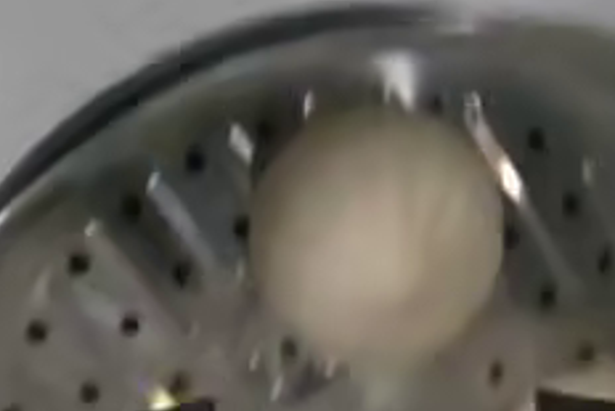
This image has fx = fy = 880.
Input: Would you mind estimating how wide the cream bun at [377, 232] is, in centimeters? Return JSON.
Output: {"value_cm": 7.1}
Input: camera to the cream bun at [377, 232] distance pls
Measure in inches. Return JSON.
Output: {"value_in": 8.9}
